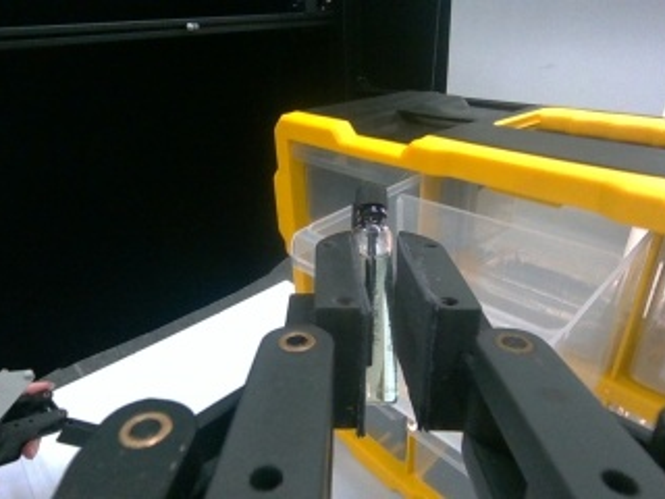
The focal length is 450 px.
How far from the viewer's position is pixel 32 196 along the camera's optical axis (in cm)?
108.0

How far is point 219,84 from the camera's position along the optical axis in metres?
1.25

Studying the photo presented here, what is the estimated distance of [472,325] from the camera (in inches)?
2.97

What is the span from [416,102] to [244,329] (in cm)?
38.7

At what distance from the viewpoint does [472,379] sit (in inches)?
2.90

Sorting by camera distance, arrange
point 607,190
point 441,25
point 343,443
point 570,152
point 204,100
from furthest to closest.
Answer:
point 441,25 → point 204,100 → point 343,443 → point 570,152 → point 607,190

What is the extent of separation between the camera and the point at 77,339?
1.31 m

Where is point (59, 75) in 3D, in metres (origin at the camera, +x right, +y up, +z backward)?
(-0.620, 0.394, -1.020)

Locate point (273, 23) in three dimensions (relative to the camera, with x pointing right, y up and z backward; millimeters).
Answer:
(-164, 627, -1250)

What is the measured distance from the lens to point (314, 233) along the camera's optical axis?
0.21 meters

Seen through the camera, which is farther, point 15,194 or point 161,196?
point 161,196

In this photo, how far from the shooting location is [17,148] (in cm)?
102.6

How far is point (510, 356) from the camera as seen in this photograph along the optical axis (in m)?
0.07

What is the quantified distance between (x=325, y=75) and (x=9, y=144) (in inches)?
34.87

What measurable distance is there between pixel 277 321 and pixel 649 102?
1334 millimetres

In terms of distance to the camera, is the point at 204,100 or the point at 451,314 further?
the point at 204,100

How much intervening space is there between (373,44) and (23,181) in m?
1.07
